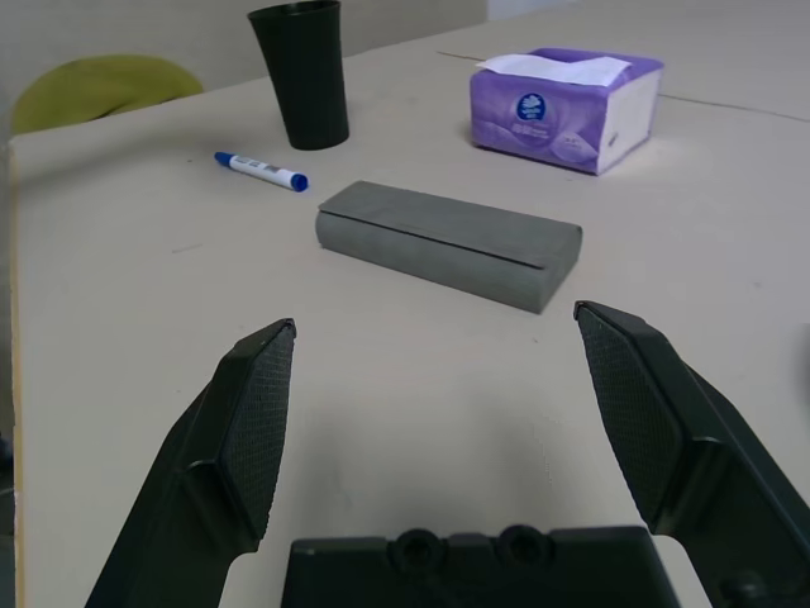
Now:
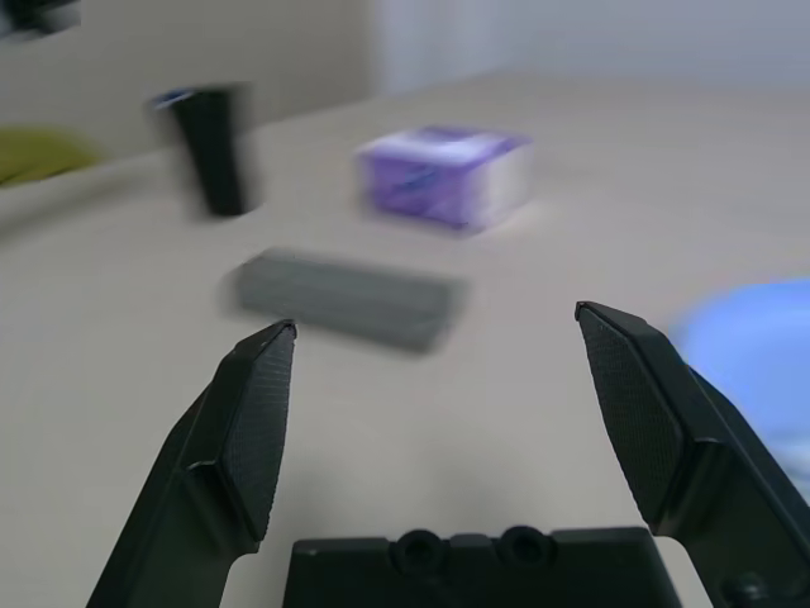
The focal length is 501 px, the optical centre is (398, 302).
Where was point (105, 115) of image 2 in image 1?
[204, 45]
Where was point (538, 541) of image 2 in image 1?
on the gripper
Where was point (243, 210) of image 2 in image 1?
[333, 142]
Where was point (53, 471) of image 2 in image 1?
[142, 401]
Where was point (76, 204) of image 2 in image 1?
[174, 133]
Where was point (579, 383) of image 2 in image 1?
[717, 358]
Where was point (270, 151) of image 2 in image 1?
[364, 80]
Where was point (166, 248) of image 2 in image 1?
[256, 180]
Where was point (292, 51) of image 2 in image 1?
out of view
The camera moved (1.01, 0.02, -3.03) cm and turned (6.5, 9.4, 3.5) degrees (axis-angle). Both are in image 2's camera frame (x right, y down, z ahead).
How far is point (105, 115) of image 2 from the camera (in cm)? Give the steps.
Same point in image 1: (204, 45)
Lens distortion: small
Without the rotation = (204, 45) rotated by (-6.5, -9.4, -3.5) degrees = (100, 110)
Shift in x = 100 - 105 = -5 px, too small to triangulate
Depth: about 104.3 cm
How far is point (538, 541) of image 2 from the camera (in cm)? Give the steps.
Same point in image 1: it moves with the camera, so can't triangulate
Depth: about 6.2 cm
